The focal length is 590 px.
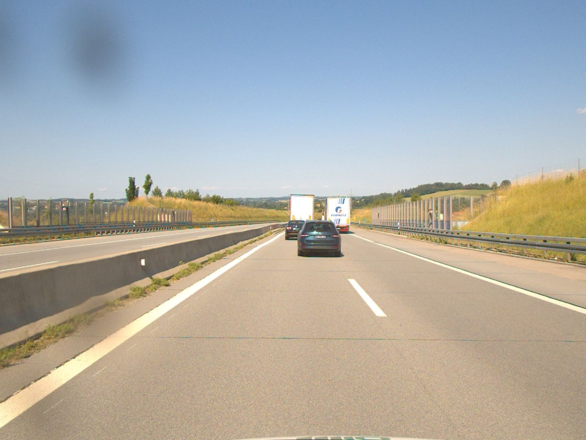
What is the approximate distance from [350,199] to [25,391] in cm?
5946

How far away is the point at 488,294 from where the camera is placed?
1225 centimetres

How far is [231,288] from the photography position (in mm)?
12970

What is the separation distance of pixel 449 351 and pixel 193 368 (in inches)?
116

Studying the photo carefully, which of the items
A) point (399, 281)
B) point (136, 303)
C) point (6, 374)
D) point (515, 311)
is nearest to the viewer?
point (6, 374)

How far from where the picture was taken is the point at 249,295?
38.9ft

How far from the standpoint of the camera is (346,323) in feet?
28.5

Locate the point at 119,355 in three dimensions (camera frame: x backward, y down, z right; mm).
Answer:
(-6724, 1446, -1954)

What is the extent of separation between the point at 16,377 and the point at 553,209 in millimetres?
30627

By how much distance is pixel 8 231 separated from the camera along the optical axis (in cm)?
3878

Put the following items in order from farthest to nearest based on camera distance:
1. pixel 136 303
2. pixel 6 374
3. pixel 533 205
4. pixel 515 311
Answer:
pixel 533 205 → pixel 136 303 → pixel 515 311 → pixel 6 374

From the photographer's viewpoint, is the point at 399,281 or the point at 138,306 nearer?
the point at 138,306

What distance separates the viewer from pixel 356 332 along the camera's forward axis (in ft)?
26.4

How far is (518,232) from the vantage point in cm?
3126

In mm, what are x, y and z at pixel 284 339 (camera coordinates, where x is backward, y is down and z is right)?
(-7494, 1439, -102)

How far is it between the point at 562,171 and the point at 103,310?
113 ft

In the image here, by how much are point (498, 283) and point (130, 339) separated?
32.4 feet

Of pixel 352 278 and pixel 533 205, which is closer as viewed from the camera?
pixel 352 278

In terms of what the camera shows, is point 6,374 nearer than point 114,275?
Yes

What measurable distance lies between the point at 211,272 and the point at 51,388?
36.8 feet

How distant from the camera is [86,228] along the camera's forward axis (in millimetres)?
48324

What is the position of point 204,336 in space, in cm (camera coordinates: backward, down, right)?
(-773, 144, -114)

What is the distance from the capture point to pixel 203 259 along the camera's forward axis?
19863mm
